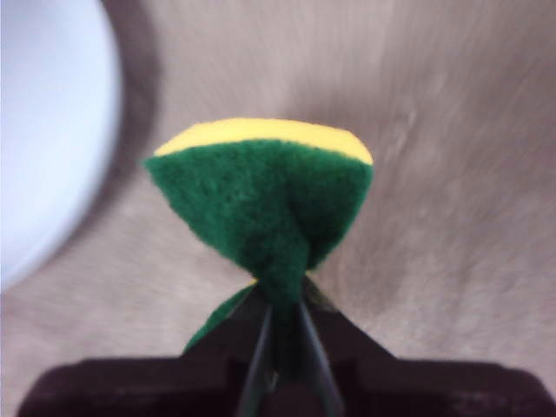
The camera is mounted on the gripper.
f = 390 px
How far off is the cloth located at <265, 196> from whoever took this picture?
Maybe 4.3 inches.
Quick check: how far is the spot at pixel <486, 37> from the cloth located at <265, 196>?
Best guess: 6.0 inches.
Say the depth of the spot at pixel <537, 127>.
The depth is 7.3 inches.
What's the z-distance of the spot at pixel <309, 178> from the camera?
Roughly 4.4 inches.
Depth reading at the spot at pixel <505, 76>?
I'd estimate 7.4 inches.
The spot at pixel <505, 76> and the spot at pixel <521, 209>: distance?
About 2.5 inches apart.
